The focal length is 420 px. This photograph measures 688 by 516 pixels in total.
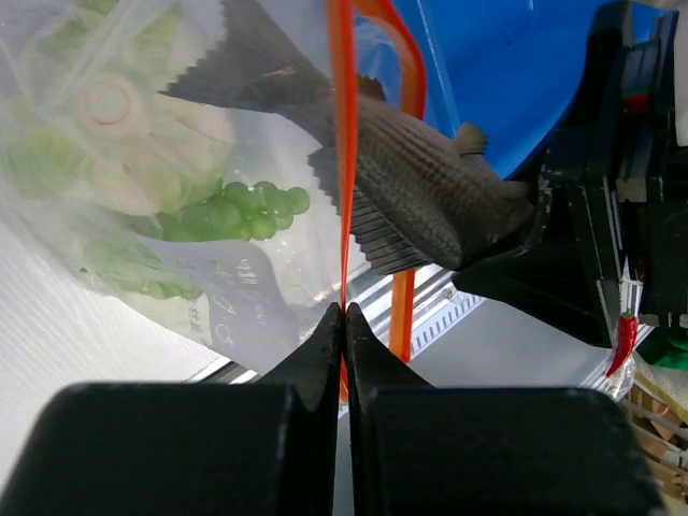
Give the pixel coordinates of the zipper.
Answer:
[341, 140]

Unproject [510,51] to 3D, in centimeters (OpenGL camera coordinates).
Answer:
(17.6, 21.7, -44.9)

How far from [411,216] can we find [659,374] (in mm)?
1757

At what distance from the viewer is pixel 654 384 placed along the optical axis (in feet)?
4.908

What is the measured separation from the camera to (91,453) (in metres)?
0.031

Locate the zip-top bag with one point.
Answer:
(140, 215)

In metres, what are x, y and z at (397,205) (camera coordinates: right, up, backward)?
(0.023, 0.021, -0.186)

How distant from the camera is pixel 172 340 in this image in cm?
34.0

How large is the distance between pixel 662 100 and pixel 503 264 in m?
0.079

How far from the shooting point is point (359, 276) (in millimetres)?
437

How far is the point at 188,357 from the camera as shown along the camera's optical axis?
0.353 metres

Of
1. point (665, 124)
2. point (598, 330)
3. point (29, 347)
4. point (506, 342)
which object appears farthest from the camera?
point (506, 342)

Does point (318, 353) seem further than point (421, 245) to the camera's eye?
No

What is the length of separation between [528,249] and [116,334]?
0.959 feet

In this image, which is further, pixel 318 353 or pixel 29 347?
pixel 29 347

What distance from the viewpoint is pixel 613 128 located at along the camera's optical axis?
0.128 metres

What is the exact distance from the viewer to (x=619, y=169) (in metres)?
0.127

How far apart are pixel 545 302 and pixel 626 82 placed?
0.091 meters

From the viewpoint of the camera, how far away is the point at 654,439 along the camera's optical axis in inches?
127.43
